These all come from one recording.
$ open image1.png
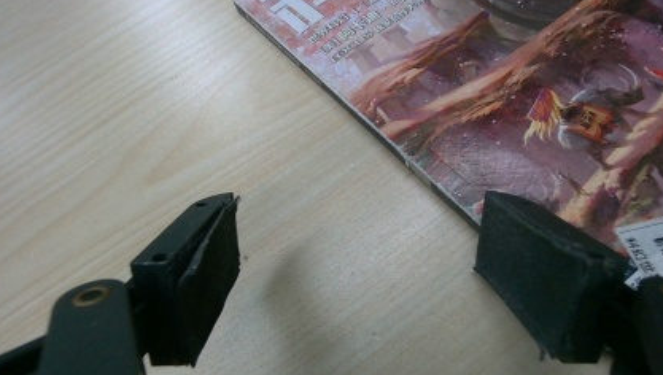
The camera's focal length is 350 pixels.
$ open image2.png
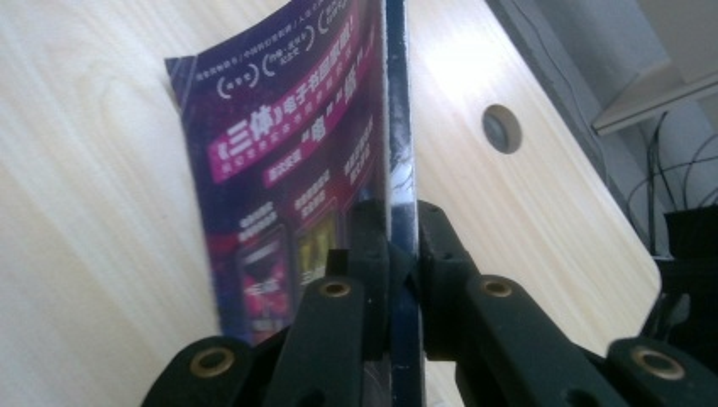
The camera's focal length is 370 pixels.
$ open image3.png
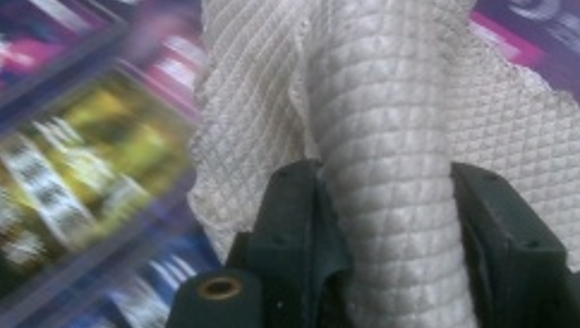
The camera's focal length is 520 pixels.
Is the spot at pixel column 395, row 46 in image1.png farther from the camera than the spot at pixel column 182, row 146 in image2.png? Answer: Nope.
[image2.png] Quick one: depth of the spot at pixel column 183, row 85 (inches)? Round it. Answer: 9 inches.
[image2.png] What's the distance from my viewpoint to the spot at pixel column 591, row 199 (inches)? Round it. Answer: 15 inches.
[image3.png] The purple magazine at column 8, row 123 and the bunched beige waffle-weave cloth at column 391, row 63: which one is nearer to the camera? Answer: The bunched beige waffle-weave cloth.
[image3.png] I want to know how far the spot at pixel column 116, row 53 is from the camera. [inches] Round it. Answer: 5 inches.
